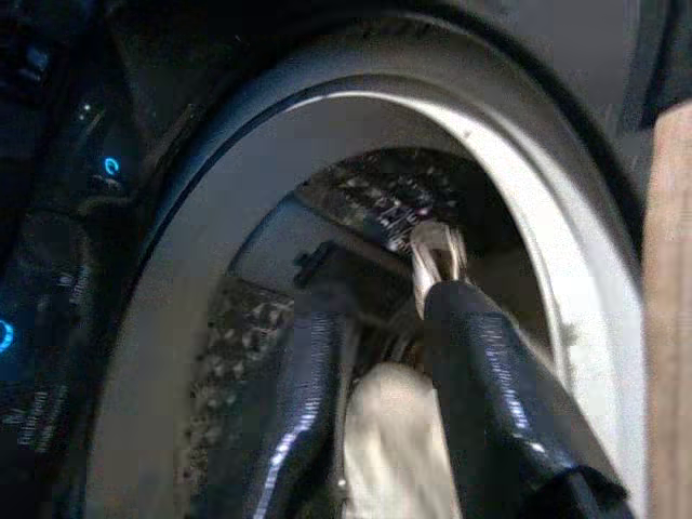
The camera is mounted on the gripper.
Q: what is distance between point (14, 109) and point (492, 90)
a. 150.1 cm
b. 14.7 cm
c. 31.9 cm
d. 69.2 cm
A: c
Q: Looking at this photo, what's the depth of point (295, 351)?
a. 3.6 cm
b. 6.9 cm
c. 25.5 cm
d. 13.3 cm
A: b
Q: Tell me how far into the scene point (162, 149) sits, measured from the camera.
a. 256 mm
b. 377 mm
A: b
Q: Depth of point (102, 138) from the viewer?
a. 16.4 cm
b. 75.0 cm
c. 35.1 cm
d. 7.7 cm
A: c
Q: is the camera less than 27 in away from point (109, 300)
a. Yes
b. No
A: a
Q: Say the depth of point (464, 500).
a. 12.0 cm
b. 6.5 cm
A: b
